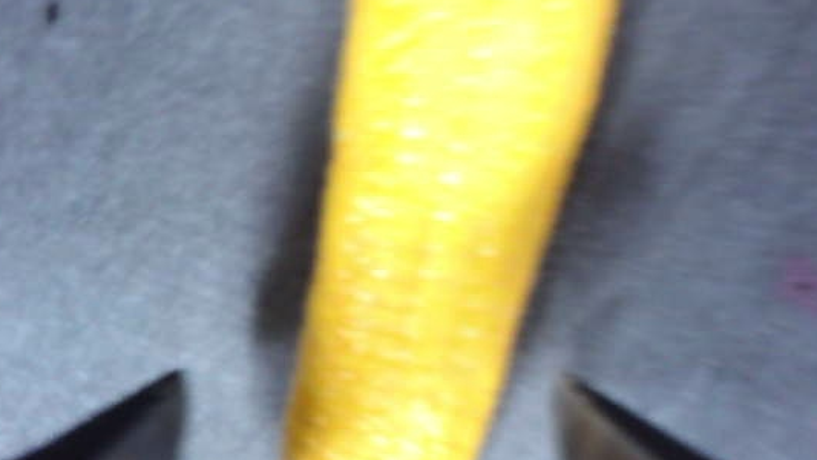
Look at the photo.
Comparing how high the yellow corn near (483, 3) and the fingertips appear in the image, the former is higher.
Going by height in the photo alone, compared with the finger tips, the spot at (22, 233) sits higher.
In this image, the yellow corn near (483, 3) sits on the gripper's right.
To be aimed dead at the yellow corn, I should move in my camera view up.
